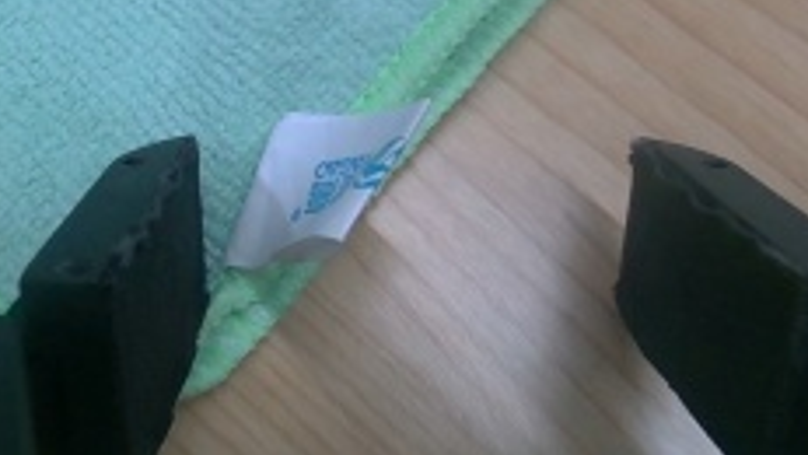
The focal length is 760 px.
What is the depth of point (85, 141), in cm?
10.1
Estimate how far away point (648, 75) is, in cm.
12.3
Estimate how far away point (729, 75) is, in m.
0.123
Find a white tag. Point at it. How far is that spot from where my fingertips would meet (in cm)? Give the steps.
Where the fingertips would meet: pixel (408, 194), depth ≈ 11.2 cm
White tag: pixel (330, 155), depth ≈ 9.6 cm
Forward = object depth - fingertip depth = 9.6 - 11.2 = -1.6 cm
Right of the fingertips ≈ -1.1 cm
Down from the fingertips ≈ -0.6 cm
Straight-line distance = sqrt(forward^2 + right^2 + down^2) = sqrt((-1.6)^2 + (-1.1)^2 + (-0.6)^2) = 2.0 cm
